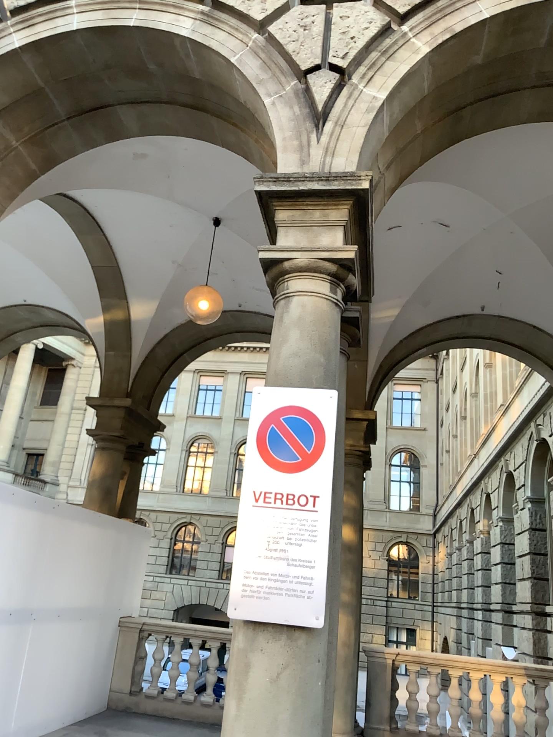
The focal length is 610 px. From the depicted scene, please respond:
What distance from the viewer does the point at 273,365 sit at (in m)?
3.07

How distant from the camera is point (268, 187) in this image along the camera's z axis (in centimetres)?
327

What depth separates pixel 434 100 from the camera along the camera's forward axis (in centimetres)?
400

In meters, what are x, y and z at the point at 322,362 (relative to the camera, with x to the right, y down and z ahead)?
(0.23, 0.01, 3.01)

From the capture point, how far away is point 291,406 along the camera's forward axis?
280cm

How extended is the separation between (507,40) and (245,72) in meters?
1.62

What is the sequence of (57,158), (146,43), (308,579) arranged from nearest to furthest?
(308,579) < (146,43) < (57,158)

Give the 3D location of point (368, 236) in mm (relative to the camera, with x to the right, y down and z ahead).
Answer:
(560, -749, 3693)

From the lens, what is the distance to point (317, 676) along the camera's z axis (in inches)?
116

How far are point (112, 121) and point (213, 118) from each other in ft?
2.81

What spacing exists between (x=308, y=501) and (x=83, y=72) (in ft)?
11.3

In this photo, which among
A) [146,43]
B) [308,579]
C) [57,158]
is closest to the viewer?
[308,579]

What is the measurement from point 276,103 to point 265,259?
1.01 metres

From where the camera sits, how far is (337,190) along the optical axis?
320 cm

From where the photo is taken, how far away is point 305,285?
311cm

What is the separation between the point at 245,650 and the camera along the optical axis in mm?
2488

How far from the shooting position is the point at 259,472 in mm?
2738

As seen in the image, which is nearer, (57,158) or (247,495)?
(247,495)

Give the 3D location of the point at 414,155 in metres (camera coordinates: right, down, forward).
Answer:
(0.96, -1.42, 4.25)

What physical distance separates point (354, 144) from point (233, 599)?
2.40 meters

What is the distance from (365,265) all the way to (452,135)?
4.54ft

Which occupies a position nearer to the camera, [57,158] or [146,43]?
[146,43]
